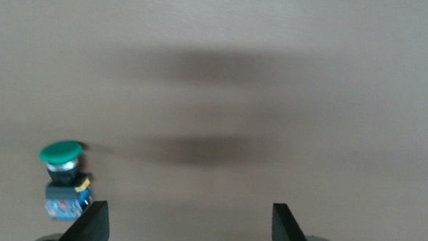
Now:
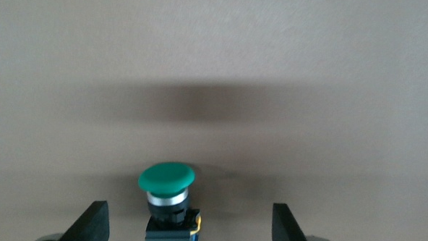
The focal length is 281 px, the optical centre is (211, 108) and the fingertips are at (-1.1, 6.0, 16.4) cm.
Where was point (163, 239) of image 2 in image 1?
[58, 192]
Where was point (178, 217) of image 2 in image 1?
[66, 178]
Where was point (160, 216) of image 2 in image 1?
[54, 177]
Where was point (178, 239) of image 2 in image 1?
[68, 193]
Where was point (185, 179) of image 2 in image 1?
[72, 153]
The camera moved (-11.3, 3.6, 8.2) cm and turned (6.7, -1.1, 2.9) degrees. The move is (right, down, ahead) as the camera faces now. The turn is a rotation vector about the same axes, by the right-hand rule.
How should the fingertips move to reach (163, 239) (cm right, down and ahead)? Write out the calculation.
Same point in image 1: (58, 192)
Lens distortion: small
Corrected for the turn = (58, 192) rotated by (-6.7, 1.1, -2.9) degrees = (64, 236)
Shift in x = 64 − 163 = -99 px
Pixels from centre = 64 − 211 = -147 px
Depth = (focal length × move right − pixels from centre × move ahead) / shift = (281 × (-11.3) − (-147) × 8.2) / (-99) = (-3175.3 − (-1205.4)) / (-99) = -1969.9 / (-99) = 19.9 cm
Right of the camera = (x − centre x) × depth / focal length = (163 − 211) × 19.9 / 281 = -3.4 cm
Down from the camera = (y − centre y) × depth / focal length = (239 − 108) × 19.9 / 281 = 9.3 cm
From the fingertips = (right, down, depth) − fingertips = (-3.4, 9.3, 19.9) − (-1.1, 6.0, 16.4) = (-2.3, 3.3, 3.5) cm
Between the fingers? no
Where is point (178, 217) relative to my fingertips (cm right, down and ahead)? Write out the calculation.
Same point in image 1: (66, 178)
Lens distortion: small
Corrected for the turn = (66, 178) rotated by (-6.7, 1.1, -2.9) degrees = (72, 221)
Shift in x = 72 − 178 = -106 px
Pixels from centre = 72 − 211 = -139 px
Depth = (focal length × move right − pixels from centre × move ahead) / shift = (281 × (-11.3) − (-139) × 8.2) / (-106) = (-3175.3 − (-1139.8)) / (-106) = -2035.5 / (-106) = 19.2 cm
Right of the camera = (x − centre x) × depth / focal length = (178 − 211) × 19.2 / 281 = -2.3 cm
Down from the camera = (y − centre y) × depth / focal length = (217 − 108) × 19.2 / 281 = 7.4 cm
From the fingertips = (right, down, depth) − fingertips = (-2.3, 7.4, 19.2) − (-1.1, 6.0, 16.4) = (-1.2, 1.4, 2.8) cm
Between the fingers? no
